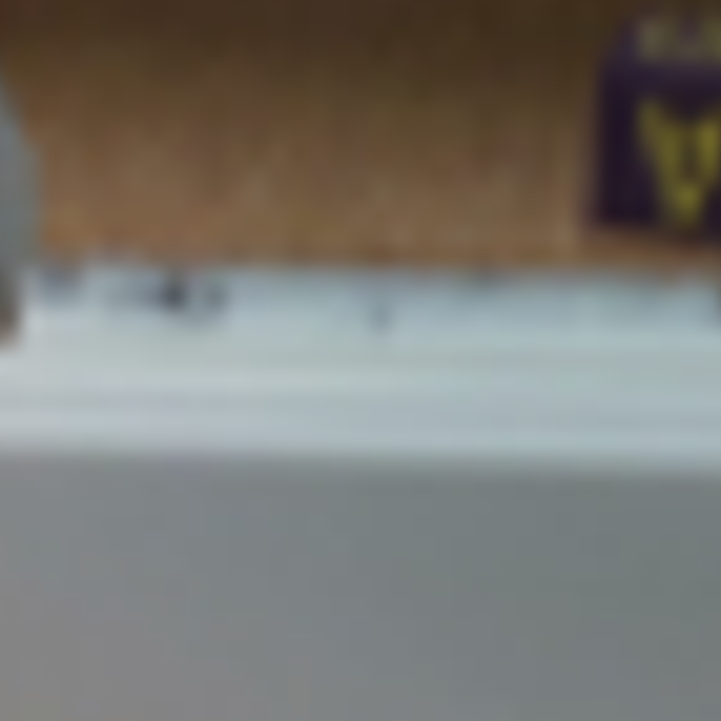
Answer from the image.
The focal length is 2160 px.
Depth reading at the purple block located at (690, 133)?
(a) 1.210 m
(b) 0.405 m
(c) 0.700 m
b
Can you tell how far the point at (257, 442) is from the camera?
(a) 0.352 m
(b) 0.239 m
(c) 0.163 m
a
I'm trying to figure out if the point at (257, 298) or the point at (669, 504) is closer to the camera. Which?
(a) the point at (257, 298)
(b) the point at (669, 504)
b
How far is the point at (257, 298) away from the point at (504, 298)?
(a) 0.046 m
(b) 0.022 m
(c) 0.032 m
a
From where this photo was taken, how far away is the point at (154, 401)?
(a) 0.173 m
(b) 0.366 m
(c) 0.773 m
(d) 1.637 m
b
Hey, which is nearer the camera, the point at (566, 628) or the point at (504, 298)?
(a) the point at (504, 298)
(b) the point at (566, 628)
b
